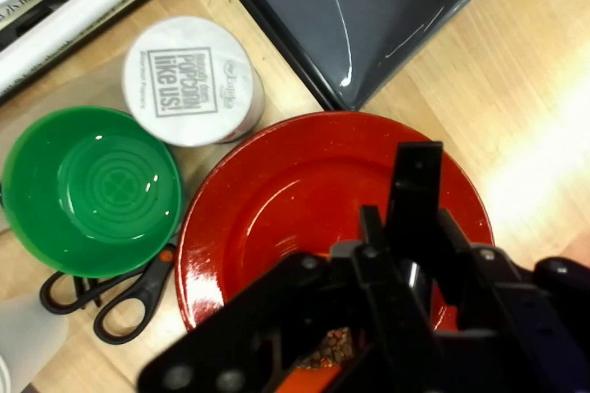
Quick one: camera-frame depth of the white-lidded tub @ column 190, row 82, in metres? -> ~0.252 metres
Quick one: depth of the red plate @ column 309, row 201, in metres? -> ~0.346 metres
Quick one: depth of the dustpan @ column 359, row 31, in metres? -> ~0.333 metres
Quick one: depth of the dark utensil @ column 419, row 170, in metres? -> ~0.156 metres
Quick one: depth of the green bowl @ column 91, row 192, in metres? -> ~0.324 metres
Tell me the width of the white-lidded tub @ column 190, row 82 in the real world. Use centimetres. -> ~7.8 centimetres
